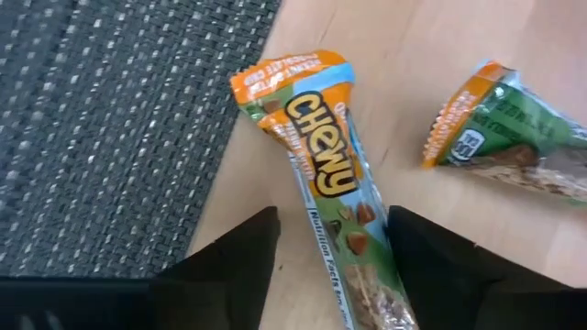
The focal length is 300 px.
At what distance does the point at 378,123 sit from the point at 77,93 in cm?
10.2

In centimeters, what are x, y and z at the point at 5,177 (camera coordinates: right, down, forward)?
(-9.1, 0.3, 9.2)

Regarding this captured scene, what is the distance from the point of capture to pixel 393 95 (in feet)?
0.360

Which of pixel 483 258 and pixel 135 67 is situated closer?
pixel 483 258

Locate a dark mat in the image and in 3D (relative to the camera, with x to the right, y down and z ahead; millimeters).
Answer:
[111,120], at (-60, -15, 96)

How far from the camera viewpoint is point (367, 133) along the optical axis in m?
0.108

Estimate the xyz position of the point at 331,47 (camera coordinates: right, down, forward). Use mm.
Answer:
(13, -43, 106)

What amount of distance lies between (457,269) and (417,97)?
0.226 ft

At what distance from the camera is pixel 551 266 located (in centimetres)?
12.1

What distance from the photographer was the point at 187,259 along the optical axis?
0.067 meters

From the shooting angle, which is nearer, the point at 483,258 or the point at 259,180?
the point at 483,258

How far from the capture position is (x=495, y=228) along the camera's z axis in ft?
0.383

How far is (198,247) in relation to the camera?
0.101m

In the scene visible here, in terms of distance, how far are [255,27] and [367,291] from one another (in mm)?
92

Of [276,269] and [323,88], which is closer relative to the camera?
[323,88]

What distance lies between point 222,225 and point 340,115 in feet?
0.178

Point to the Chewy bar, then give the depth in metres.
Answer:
(316, 165), 0.084 metres

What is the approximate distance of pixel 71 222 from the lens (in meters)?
0.095

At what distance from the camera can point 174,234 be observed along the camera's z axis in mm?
100
